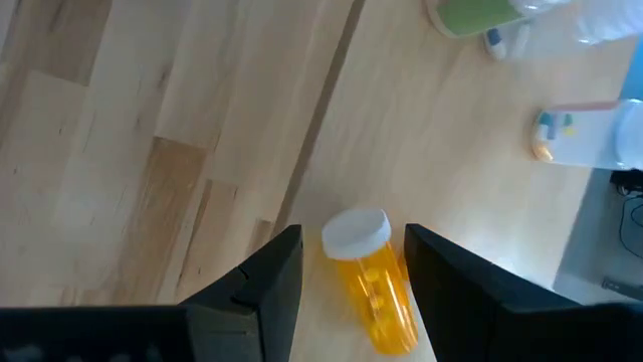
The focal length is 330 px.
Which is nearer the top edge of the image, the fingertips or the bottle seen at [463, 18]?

The bottle seen at [463, 18]

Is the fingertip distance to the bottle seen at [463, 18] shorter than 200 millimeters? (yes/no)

Yes

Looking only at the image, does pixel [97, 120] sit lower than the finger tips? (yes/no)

No

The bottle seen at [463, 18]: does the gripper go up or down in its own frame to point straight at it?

Up

